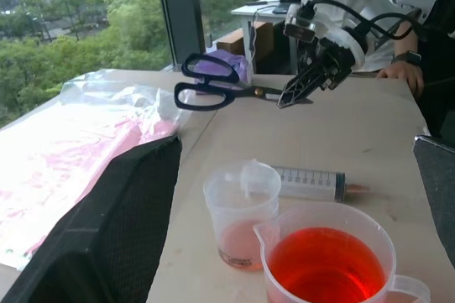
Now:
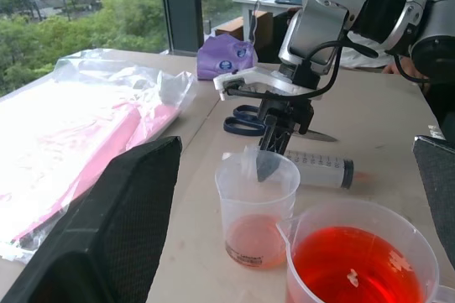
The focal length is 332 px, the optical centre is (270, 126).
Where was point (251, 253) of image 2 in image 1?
[242, 256]
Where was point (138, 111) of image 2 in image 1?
[139, 128]
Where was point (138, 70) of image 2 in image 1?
[138, 89]
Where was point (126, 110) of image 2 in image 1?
[128, 127]
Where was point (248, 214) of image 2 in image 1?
[235, 220]
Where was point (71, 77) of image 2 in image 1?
[76, 99]
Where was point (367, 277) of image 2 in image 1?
[346, 273]
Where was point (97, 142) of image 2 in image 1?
[101, 159]
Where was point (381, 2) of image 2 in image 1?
moved
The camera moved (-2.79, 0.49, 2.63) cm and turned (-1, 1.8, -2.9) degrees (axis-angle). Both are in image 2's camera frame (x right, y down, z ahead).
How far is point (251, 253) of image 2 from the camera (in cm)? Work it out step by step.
Same point in image 1: (242, 256)
Lens distortion: small
Without the rotation = (242, 256) rotated by (1, -1.8, 2.9) degrees = (225, 248)
Disparity in x = 225 - 251 = -26 px
Pixels from centre = 225 - 270 = -45 px
Depth = (focal length * move right - pixels from centre * move ahead) / disparity = (332 * (-2.79) - (-45) * 2.63) / (-26) = (-926.28 - (-118.35)) / (-26) = -807.93 / (-26) = 31.1 cm
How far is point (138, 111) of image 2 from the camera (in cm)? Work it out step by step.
Same point in image 1: (139, 128)
Lens distortion: small
Without the rotation = (139, 128) rotated by (1, -1.8, 2.9) degrees = (127, 115)
Disparity in x = 127 - 138 = -11 px
Pixels from centre = 127 - 270 = -143 px
Depth = (focal length * move right - pixels from centre * move ahead) / disparity = (332 * (-2.79) - (-143) * 2.63) / (-11) = (-926.28 - (-376.09)) / (-11) = -550.19 / (-11) = 50.0 cm
